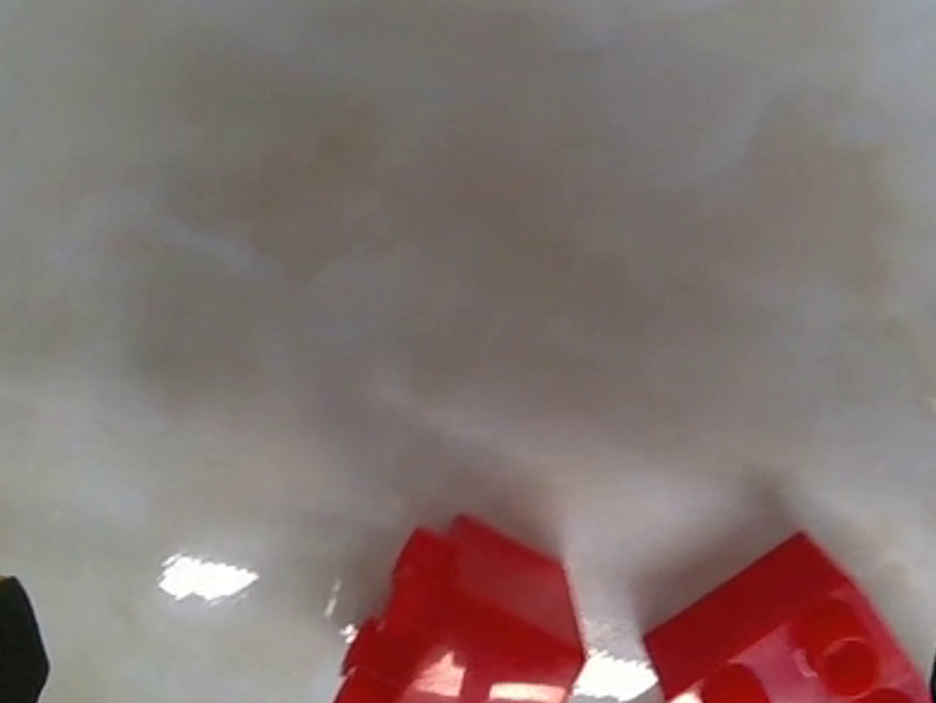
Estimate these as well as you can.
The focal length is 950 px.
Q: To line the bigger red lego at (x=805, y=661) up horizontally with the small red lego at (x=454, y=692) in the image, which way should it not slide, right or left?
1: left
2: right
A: 2: right
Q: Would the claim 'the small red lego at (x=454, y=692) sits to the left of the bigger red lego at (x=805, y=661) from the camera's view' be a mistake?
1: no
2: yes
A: 1: no
